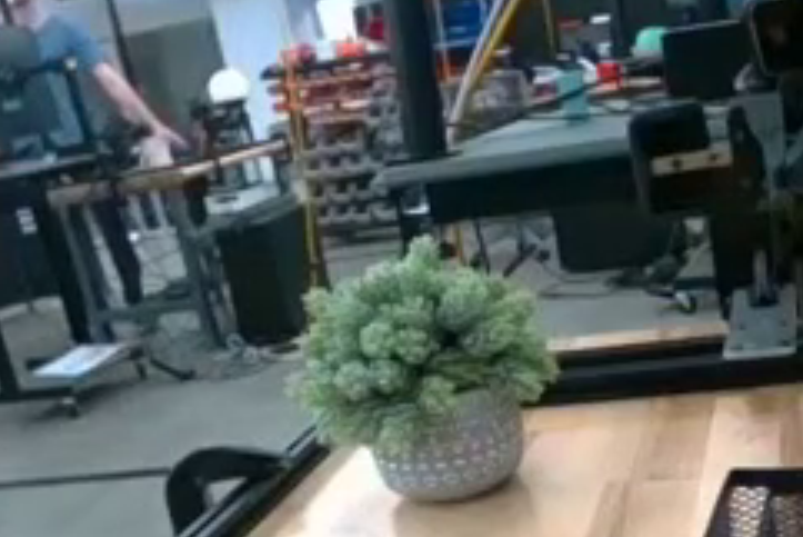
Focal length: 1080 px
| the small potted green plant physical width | 0.139 m |
